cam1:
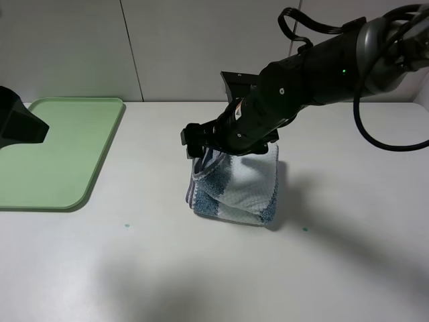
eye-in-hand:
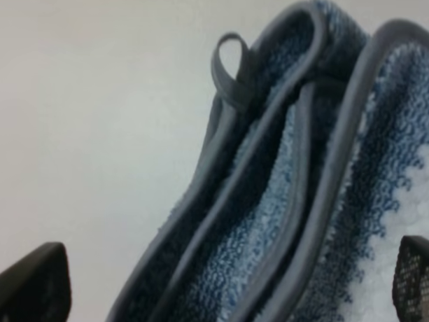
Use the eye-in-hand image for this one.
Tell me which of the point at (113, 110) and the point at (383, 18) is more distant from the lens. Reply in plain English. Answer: Between the point at (383, 18) and the point at (113, 110), the one that lies farther from the camera is the point at (113, 110).
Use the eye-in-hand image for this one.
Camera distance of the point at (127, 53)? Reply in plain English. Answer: The z-distance from the camera to the point at (127, 53) is 25.0 centimeters.
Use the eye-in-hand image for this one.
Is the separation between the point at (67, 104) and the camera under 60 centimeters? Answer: yes
